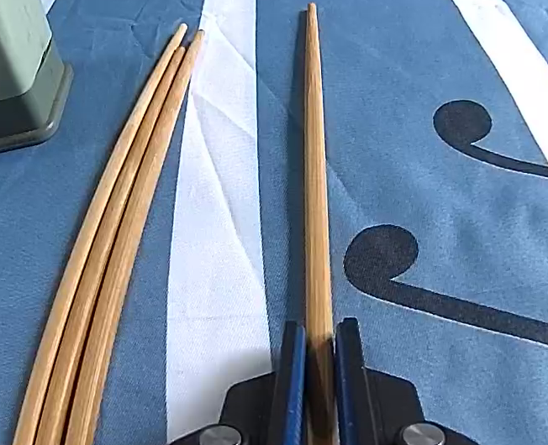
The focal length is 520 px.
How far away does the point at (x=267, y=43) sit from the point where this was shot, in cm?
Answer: Approx. 22.8cm.
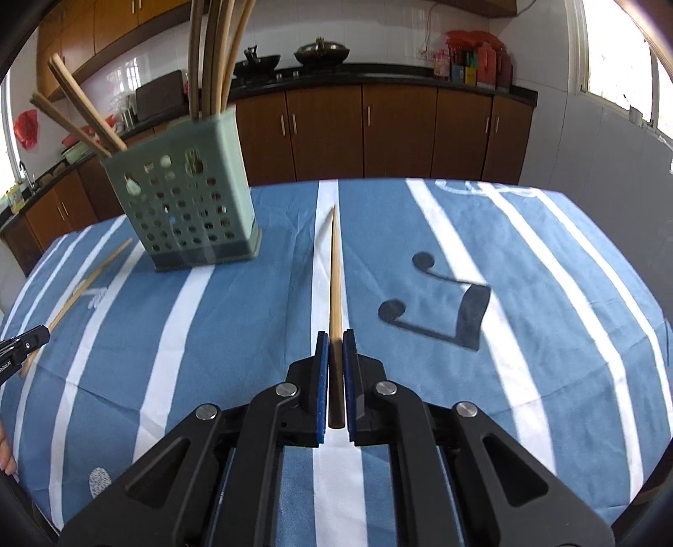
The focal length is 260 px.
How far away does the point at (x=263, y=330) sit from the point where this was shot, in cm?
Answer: Approx. 19.1cm.
